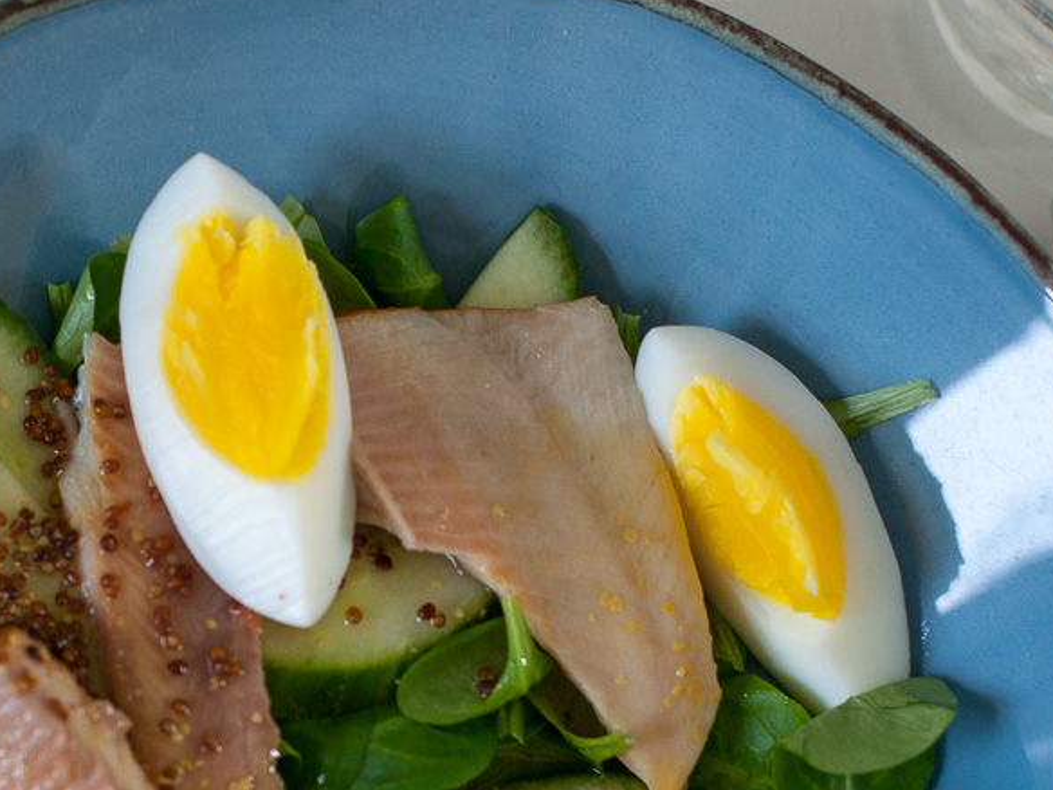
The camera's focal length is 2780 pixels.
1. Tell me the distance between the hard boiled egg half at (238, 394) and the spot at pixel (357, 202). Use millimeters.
45
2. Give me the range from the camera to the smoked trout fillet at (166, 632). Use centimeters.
35.8
